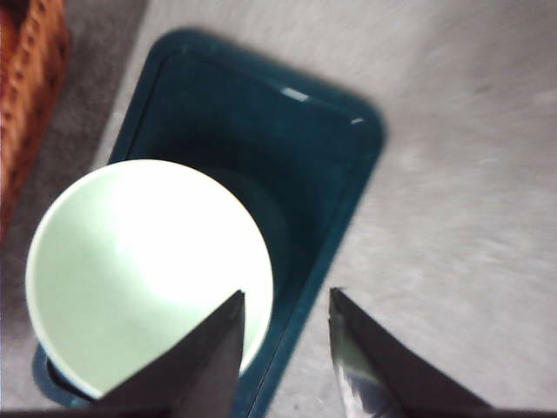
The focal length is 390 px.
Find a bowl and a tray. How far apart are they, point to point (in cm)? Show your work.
Bowl: at (148, 276), depth ≈ 25.8 cm
Tray: at (313, 175), depth ≈ 25.4 cm
Difference across the image ≈ 12.7 cm
Depth difference = 25.8 − 25.4 = 0.4 cm
Total distance = √(difference across the image² + depth difference²) = √(12.7² + 0.4²) = 12.7 cm
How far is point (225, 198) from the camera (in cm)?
20.2
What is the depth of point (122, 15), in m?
0.259
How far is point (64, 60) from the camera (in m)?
0.252
